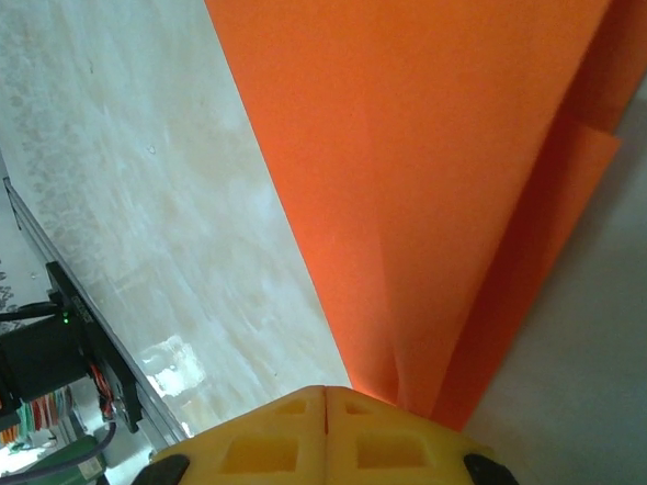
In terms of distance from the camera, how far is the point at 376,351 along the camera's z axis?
90 millimetres

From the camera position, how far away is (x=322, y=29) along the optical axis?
0.077m

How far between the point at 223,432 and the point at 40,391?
1.202ft

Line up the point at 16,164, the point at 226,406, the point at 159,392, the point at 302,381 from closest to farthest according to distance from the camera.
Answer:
the point at 302,381, the point at 226,406, the point at 159,392, the point at 16,164

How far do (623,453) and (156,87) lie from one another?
0.152 metres

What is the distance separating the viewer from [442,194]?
0.224ft

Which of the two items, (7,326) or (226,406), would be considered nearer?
(226,406)

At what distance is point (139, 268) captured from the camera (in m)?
0.219

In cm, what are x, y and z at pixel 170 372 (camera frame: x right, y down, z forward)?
(-8.4, 7.2, 23.6)

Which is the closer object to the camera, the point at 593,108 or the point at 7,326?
the point at 593,108

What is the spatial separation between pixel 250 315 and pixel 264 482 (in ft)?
0.279

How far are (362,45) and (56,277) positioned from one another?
1.444ft

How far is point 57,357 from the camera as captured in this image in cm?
35.4

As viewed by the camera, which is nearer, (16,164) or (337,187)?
(337,187)

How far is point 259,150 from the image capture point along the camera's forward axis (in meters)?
0.110

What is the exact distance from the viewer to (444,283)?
0.240ft

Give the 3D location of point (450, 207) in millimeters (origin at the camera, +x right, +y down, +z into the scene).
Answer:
(20, -5, 68)

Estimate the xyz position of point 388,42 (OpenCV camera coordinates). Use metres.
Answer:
(0.010, -0.031, 0.067)

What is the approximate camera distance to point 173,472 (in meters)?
0.059

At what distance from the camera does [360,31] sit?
2.78 inches

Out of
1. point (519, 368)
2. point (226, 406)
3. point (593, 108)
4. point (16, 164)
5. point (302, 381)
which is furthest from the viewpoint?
point (16, 164)

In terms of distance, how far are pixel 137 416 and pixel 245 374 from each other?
0.235m

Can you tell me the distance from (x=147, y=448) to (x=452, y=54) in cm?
39.0
